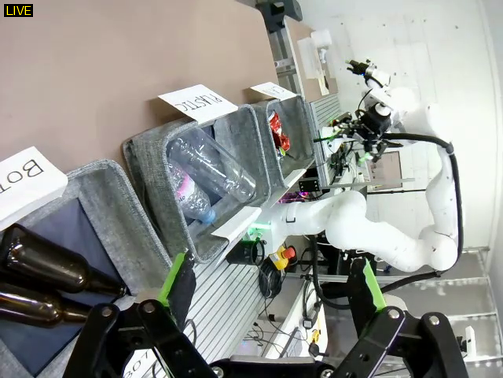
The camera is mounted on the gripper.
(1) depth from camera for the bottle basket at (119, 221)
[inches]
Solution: 14.7 in
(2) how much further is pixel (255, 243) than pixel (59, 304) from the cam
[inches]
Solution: 24.1 in
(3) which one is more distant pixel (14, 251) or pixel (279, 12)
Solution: pixel (279, 12)
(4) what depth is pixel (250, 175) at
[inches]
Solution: 25.8 in
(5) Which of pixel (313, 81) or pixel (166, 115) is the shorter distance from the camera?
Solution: pixel (166, 115)
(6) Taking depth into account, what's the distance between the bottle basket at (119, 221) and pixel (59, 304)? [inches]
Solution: 5.7 in
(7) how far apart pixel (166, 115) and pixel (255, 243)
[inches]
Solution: 20.4 in
